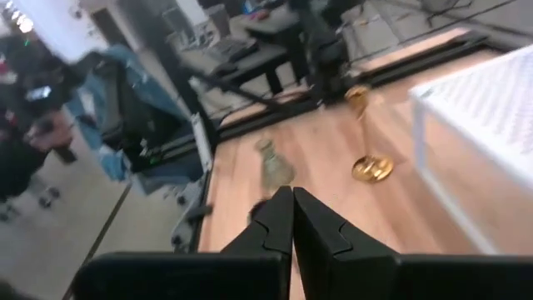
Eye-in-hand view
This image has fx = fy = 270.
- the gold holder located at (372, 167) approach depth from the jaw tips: 0.350 m.
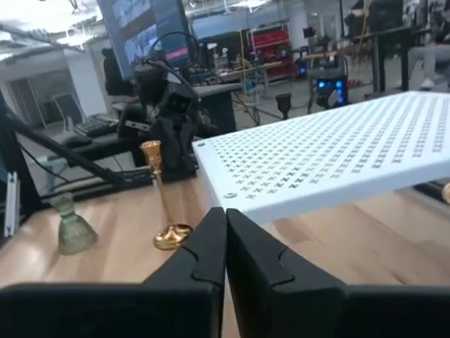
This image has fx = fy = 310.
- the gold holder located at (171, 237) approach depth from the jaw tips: 0.324 m.
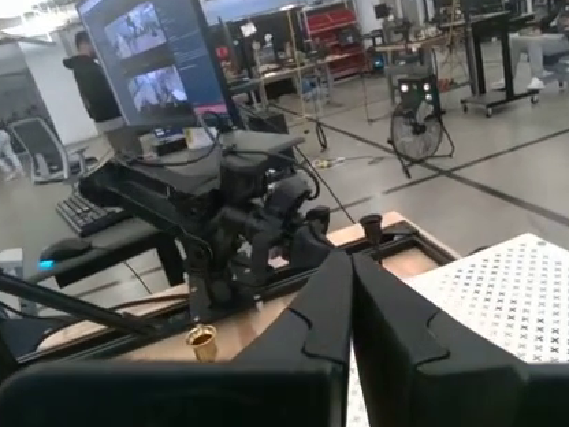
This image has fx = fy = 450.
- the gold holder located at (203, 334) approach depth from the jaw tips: 0.292 m.
